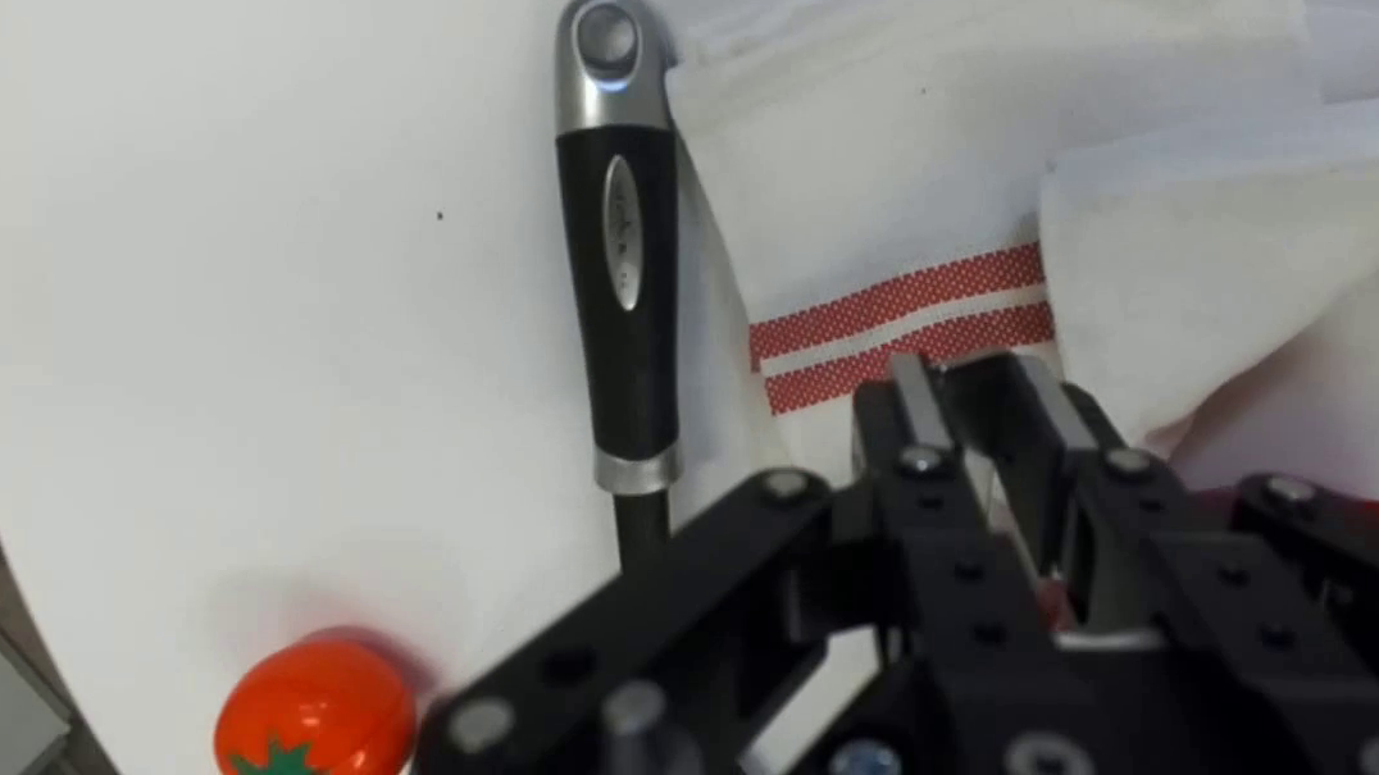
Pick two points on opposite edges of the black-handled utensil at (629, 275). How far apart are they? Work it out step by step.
Physical size ≈ 2.5 cm
Endpoints: (574, 277), (676, 275)
Apparent size = √((676 - 574)² + (277 - 275)²) = 102 px
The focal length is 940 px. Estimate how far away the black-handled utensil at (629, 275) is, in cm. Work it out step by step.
Depth = focal length × physical size / apparent size = 940 × 2.5 / 102 = 23.0 cm
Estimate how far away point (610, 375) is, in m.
0.241
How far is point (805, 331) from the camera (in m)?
0.227
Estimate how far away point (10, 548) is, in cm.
30.3
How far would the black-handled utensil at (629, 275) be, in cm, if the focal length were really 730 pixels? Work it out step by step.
Depth = focal length × physical size / apparent size = 730 × 2.5 / 102 = 17.9 cm
